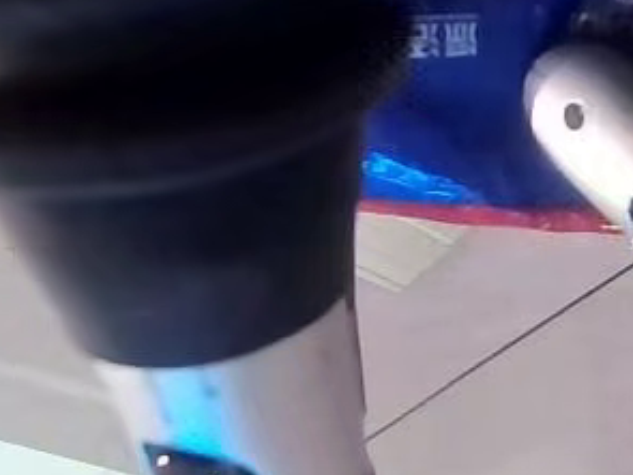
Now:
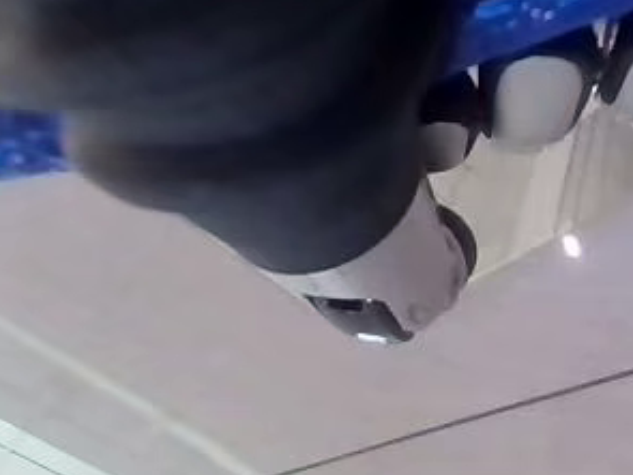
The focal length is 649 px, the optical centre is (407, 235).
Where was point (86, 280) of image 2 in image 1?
hidden
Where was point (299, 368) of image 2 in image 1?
hidden
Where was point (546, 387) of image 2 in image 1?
[561, 301]
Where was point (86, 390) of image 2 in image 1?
hidden
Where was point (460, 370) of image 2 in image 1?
[485, 305]
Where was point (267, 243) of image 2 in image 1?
on the gripper
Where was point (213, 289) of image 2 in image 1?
hidden
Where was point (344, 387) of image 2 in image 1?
[390, 350]
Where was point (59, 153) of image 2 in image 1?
on the gripper
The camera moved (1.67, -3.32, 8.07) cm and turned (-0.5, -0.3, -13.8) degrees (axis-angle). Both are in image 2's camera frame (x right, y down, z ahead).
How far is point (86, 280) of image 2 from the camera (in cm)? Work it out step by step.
Same point in image 1: hidden, so can't triangulate
Depth by eye ≈ 57.9 cm
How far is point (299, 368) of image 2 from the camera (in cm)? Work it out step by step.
Same point in image 1: hidden, so can't triangulate
Depth by eye ≈ 58.6 cm
